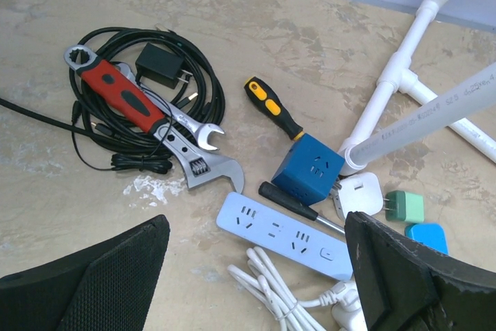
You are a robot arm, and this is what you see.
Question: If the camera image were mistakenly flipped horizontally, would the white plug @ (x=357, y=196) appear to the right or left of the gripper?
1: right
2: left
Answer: 2

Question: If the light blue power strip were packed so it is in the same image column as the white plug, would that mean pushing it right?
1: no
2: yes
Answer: 2

